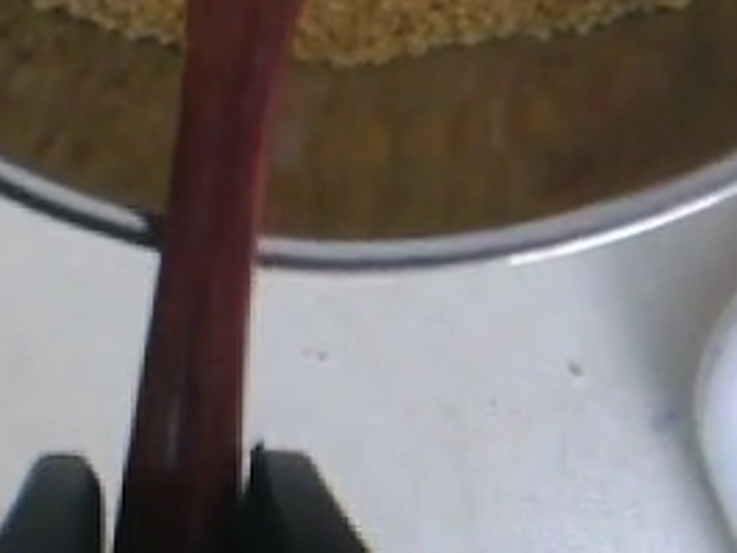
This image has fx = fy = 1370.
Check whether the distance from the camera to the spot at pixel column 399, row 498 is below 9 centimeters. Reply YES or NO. NO
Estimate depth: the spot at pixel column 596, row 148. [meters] Around 0.133 meters.
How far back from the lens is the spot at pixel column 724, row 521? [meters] 0.242 meters from the camera.
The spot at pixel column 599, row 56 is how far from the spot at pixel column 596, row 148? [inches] Best guess: 0.5 inches.
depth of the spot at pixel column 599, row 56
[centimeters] Looks like 14.2 centimeters.
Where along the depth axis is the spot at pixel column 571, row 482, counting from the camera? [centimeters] That's 23.0 centimeters.
